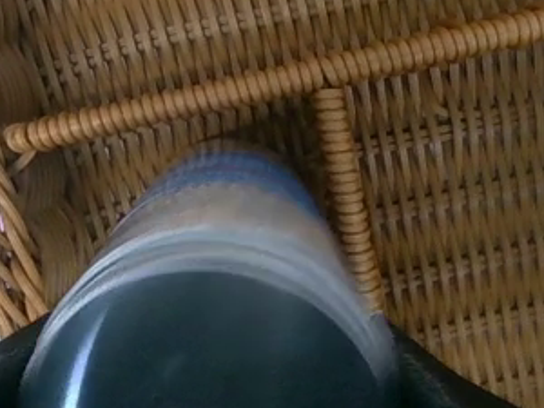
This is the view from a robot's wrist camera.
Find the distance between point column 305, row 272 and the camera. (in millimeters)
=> 102 mm
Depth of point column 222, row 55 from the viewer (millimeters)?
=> 238 mm
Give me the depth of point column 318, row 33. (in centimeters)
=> 23.8 cm
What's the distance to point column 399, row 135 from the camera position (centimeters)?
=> 24.6 cm
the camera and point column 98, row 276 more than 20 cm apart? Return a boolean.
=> false
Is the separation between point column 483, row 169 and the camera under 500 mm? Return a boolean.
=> true
